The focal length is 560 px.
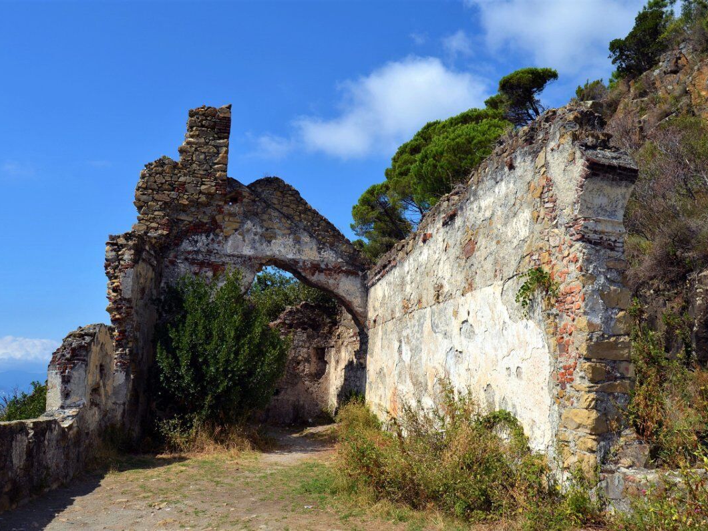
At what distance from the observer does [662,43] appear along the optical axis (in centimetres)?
2168

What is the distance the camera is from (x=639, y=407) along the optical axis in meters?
4.30

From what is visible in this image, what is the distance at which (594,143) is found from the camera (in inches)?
185

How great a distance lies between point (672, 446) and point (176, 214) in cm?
1059

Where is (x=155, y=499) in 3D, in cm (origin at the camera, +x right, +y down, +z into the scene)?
(-217, 255, 614)

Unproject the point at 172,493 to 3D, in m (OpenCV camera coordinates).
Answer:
(-2.07, 2.60, 6.41)

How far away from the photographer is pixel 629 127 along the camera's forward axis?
1686cm

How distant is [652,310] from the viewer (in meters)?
8.40

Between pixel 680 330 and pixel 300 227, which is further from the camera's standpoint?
pixel 300 227

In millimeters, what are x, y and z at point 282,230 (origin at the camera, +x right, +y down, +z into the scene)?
(-1665, -807, 12987)

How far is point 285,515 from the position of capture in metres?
5.37

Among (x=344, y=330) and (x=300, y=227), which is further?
(x=344, y=330)

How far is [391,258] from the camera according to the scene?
427 inches

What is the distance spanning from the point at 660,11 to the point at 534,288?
24.6 metres

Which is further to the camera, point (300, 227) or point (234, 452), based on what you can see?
point (300, 227)

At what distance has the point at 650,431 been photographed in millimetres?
4234

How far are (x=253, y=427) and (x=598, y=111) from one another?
26.0 ft

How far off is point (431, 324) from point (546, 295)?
127 inches

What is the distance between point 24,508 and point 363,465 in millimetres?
3287

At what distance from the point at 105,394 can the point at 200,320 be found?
2.06 m

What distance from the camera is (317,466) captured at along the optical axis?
833 cm

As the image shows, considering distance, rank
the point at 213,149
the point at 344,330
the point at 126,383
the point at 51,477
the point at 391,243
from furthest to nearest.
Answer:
the point at 391,243 > the point at 344,330 > the point at 213,149 > the point at 126,383 > the point at 51,477

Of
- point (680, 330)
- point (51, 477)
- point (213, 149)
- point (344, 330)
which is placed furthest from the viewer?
point (344, 330)
